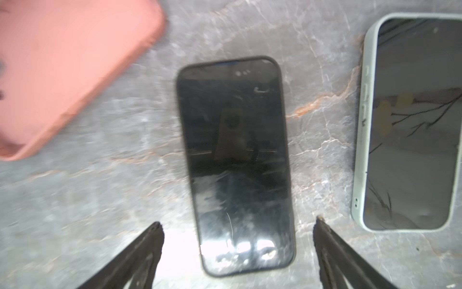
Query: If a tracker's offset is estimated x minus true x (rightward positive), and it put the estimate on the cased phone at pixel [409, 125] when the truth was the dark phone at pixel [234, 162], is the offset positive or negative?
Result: positive
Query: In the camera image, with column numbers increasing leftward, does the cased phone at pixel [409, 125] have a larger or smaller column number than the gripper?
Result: smaller
